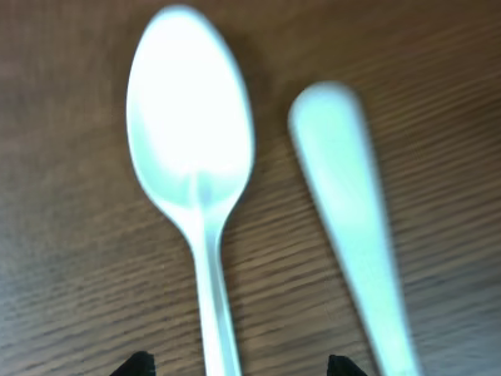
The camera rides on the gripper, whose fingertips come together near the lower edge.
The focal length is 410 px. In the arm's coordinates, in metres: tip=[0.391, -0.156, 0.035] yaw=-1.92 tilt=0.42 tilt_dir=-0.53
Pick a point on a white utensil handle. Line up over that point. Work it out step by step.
White utensil handle: pixel (223, 370)
Going straight down, the gripper lands at: (230, 325)
Gap right in the picture ≈ -0.003 m
Gap up in the picture ≈ -0.016 m
Picture right, in the arm's axes = (cos(yaw), sin(yaw)) = (cos(-1.92), sin(-1.92)) = (-0.342, -0.940)
Picture up, in the arm's axes = (-sin(yaw), cos(yaw)) = (0.940, -0.342)
Move = gap right × picture right + gap up × picture up = -0.003 × (-0.342, -0.940) + (-0.016) × (0.940, -0.342) = (-0.014, 0.008) m
Goal = tip + move = (0.391, -0.156) + (-0.014, 0.008) = (0.377, -0.148) m
Distance to move = √((-0.014)² + 0.008²) = 0.016 m
Lined up already (within 0.02 m)? 0.016 < 0.02, so yes
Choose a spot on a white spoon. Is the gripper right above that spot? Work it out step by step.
White spoon: pixel (326, 118)
Going straight down, the gripper lands at: (230, 325)
Gap right in the picture ≈ 0.029 m
Gap up in the picture ≈ 0.068 m
Picture right, in the arm's axes = (cos(yaw), sin(yaw)) = (cos(-1.92), sin(-1.92)) = (-0.342, -0.940)
Picture up, in the arm's axes = (-sin(yaw), cos(yaw)) = (0.940, -0.342)
Move = gap right × picture right + gap up × picture up = 0.029 × (-0.342, -0.940) + 0.068 × (0.940, -0.342) = (0.054, -0.051) m
Goal = tip + move = (0.391, -0.156) + (0.054, -0.051) = (0.445, -0.207) m
Distance to move = √(0.054² + (-0.051)²) = 0.074 m
Lined up (within 0.02 m)? 0.074 ≥ 0.02, so no
